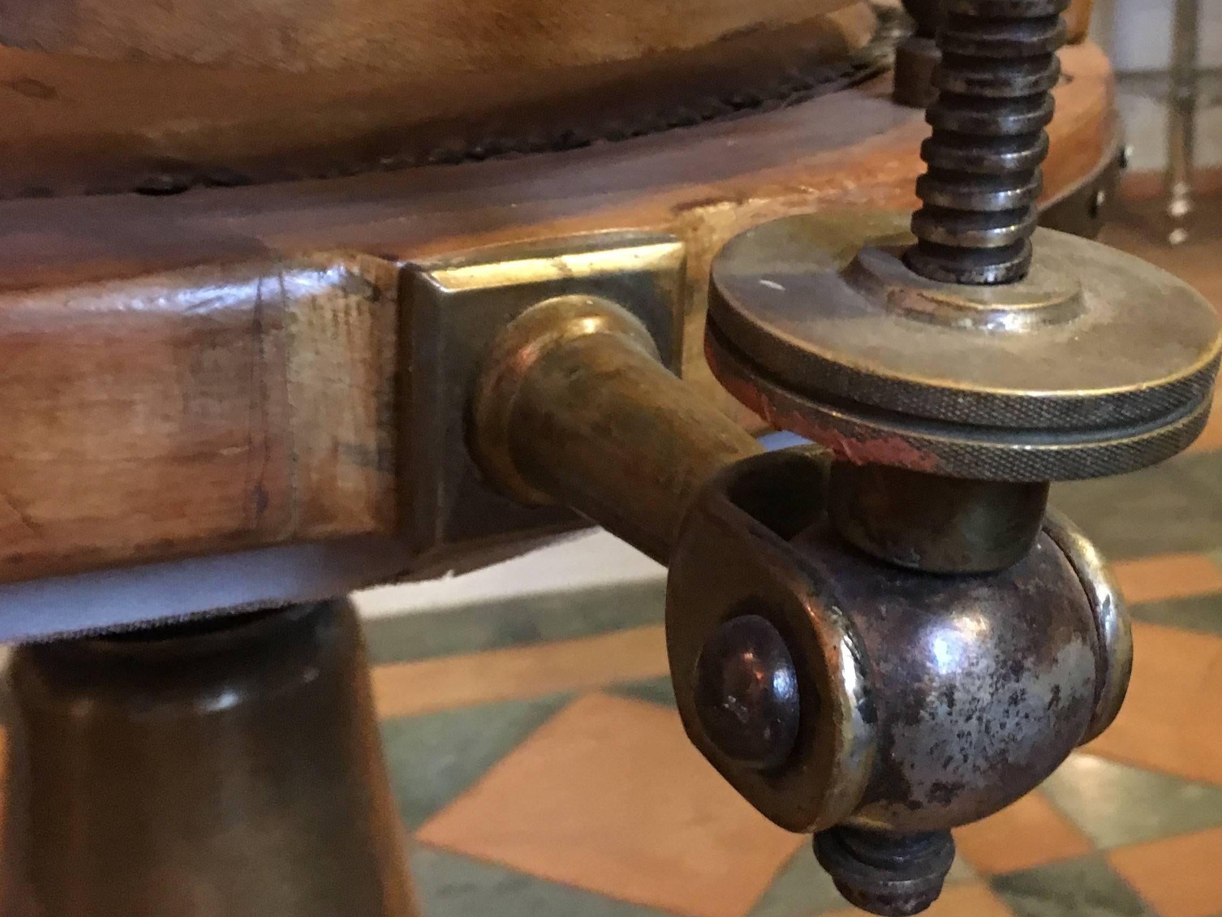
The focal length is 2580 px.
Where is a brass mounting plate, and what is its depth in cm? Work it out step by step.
Pixel: (467, 342)
Edge pixels: (404, 520), (606, 233)
Size in pixels = √((606 - 404)² + (520 - 233)²) = 351 px
Physical size ≈ 7.0 cm
Depth = focal length · physical size / size in pixels = 2580 · 7.0 / 351 = 51.5 cm
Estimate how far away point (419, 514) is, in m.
0.514
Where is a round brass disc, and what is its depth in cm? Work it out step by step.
Pixel: (959, 351)
Edge pixels: (712, 315), (1212, 385)
Size in pixels = √((1212 - 712)² + (385 - 315)²) = 505 px
Physical size ≈ 9.0 cm
Depth = focal length · physical size / size in pixels = 2580 · 9.0 / 505 = 46.0 cm
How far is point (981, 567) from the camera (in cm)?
46.9
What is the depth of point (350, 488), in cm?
50.8
